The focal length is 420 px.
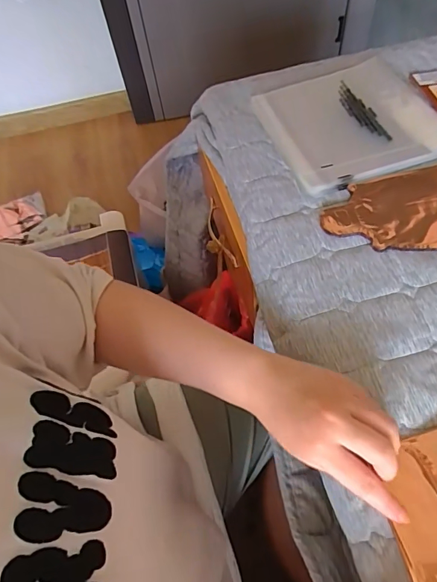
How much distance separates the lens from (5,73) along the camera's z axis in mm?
1434

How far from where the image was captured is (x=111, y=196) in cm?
156.9

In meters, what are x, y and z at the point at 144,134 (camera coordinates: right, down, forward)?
(-0.282, -0.611, 1.619)

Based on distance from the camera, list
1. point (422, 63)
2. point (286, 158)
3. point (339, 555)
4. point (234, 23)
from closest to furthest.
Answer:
point (339, 555) → point (286, 158) → point (422, 63) → point (234, 23)

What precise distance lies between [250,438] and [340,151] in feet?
1.330

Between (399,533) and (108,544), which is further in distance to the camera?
(399,533)

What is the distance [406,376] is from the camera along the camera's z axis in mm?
383

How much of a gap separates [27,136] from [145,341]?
1.434m

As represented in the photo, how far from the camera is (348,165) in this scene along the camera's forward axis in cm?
50.3

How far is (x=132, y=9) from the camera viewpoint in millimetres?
1303

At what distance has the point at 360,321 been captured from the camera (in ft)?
1.358

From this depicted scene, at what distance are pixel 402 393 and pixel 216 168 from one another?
1.204 ft

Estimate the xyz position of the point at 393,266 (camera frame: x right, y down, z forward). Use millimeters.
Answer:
(188, -27, 439)

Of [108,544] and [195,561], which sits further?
[195,561]

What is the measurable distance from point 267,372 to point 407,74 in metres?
0.504

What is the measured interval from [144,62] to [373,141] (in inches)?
47.36

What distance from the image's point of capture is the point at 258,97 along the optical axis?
578 millimetres

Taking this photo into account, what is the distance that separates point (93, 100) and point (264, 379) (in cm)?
149.5

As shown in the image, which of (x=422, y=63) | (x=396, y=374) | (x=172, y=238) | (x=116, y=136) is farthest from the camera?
(x=116, y=136)

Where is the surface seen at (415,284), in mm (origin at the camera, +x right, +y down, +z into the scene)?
(206, -7, 429)

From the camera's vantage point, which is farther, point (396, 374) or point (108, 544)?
point (396, 374)

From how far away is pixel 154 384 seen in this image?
63.5cm

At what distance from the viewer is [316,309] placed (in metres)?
0.427
